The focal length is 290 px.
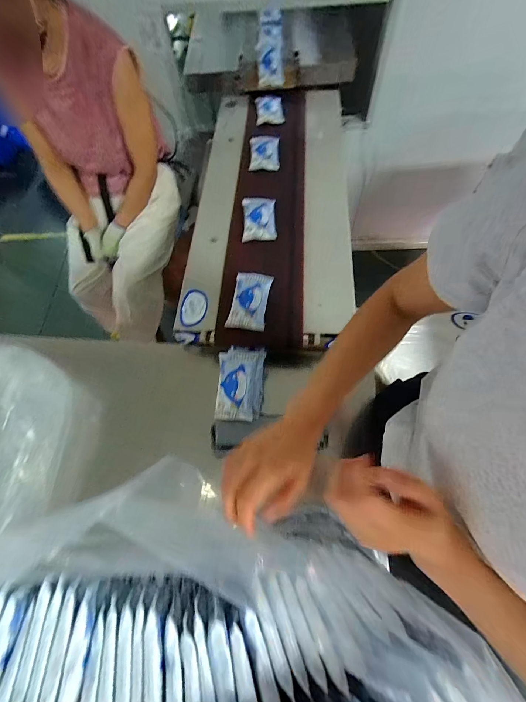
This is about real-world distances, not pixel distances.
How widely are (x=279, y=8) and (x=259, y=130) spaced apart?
416 mm

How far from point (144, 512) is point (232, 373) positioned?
0.316m

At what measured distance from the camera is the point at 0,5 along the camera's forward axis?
22.79 inches

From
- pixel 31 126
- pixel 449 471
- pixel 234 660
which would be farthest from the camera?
pixel 31 126

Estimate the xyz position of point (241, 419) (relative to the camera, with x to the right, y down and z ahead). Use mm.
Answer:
(-46, 146, 626)

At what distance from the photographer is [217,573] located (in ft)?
1.206

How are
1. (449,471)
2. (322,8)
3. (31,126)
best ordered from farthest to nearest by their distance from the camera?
(322,8), (31,126), (449,471)

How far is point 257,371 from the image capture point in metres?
0.639

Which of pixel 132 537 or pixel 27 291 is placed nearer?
pixel 132 537

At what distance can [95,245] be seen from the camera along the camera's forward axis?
42.41 inches

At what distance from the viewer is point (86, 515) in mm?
387

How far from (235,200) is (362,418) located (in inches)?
26.50

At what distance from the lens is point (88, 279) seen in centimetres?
116.5

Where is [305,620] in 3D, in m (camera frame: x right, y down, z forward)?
(0.052, 0.328, 0.358)

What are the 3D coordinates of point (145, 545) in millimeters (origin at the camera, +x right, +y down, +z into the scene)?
(-148, 245, 371)

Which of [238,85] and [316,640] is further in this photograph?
[238,85]

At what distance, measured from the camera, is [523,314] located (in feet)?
0.616

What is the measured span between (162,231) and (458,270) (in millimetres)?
982

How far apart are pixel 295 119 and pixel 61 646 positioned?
1.425m

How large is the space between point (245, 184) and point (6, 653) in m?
1.148

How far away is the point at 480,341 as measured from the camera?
8.40 inches

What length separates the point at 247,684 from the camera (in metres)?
0.340
